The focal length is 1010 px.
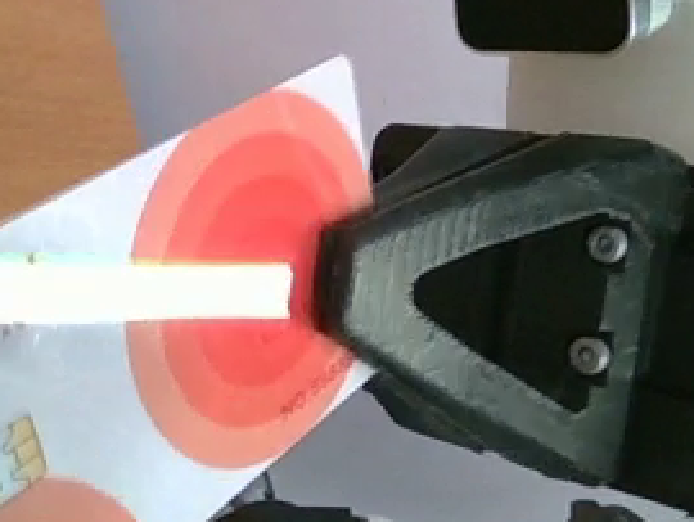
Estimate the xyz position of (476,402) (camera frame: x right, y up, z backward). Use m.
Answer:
(0.021, -0.023, -0.169)

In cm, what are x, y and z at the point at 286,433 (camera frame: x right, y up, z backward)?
(-0.9, -2.5, -14.9)

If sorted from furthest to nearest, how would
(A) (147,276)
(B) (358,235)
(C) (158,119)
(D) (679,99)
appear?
1. (C) (158,119)
2. (D) (679,99)
3. (B) (358,235)
4. (A) (147,276)

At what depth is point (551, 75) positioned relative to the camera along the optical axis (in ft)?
0.751

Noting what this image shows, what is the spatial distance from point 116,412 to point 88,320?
0.013 metres

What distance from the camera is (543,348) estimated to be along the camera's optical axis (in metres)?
0.194

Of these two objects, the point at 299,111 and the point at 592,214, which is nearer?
the point at 299,111

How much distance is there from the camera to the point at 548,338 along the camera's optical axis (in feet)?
0.634

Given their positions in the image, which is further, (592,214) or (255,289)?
(592,214)

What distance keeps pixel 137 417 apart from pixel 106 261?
21 millimetres

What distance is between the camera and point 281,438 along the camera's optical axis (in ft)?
0.488

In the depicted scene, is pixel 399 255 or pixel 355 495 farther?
pixel 355 495

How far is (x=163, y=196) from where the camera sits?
123 millimetres

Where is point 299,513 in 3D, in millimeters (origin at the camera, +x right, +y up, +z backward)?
(-24, -120, -491)

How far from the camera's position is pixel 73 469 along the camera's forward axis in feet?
0.387

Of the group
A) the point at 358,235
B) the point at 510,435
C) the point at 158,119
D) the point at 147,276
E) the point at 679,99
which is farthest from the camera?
the point at 158,119

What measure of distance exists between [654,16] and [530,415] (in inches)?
3.57

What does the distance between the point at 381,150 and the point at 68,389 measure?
0.429ft

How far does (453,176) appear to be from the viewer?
0.179 metres

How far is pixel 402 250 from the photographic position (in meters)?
0.153

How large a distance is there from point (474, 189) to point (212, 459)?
0.062 m

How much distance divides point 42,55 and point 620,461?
0.536 meters

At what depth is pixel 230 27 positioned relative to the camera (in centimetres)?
77.6
